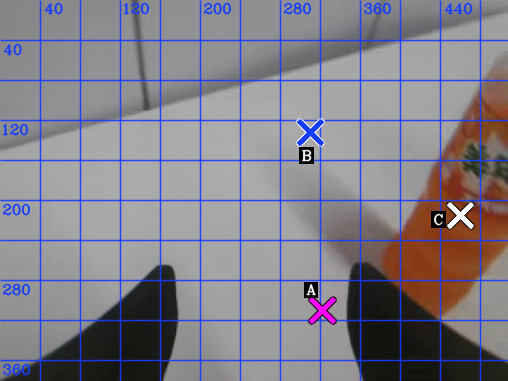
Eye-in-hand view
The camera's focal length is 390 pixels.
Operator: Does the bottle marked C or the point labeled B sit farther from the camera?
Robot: The point labeled B
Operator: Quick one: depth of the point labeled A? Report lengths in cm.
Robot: 27.8 cm
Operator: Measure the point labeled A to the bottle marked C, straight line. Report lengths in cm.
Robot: 11.5 cm
